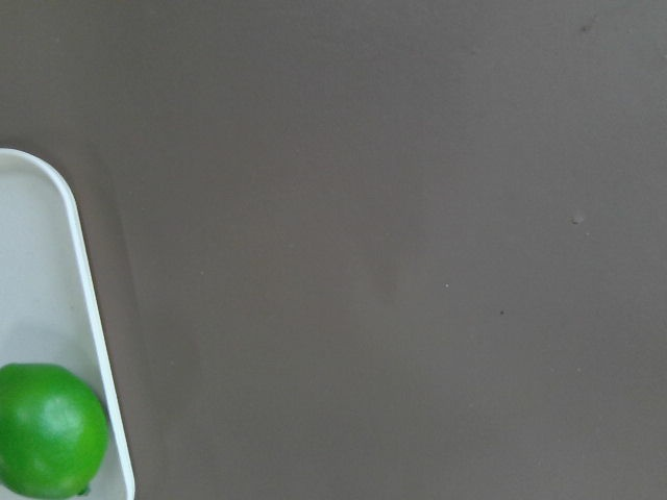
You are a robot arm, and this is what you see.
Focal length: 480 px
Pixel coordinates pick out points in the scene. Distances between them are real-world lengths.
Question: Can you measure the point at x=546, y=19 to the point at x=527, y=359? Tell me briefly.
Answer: 17 cm

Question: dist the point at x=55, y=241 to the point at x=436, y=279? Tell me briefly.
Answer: ~21 cm

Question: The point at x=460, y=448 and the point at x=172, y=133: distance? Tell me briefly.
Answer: Roughly 23 cm.

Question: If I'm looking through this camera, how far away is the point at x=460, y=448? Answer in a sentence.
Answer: It's 27 cm away.

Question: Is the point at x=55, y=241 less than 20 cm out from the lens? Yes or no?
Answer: No

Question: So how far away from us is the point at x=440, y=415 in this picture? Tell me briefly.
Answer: Approximately 26 cm.

